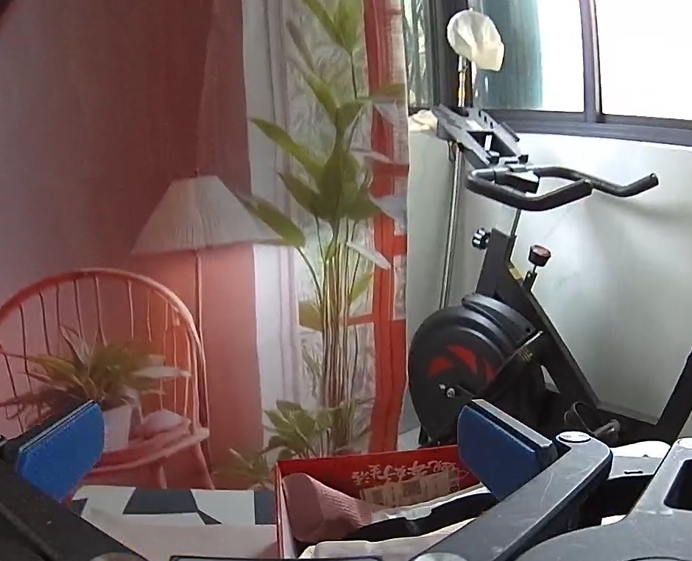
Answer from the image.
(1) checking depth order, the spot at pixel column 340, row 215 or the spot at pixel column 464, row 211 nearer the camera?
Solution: spot at pixel column 340, row 215
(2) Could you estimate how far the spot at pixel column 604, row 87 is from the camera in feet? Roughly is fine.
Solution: 5
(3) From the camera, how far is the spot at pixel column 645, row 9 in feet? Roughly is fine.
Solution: 4
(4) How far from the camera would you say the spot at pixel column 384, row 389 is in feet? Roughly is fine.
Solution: 4
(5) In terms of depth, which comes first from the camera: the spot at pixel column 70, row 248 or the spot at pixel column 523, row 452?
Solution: spot at pixel column 523, row 452
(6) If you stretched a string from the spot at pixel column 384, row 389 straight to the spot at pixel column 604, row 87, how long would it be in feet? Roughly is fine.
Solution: 4
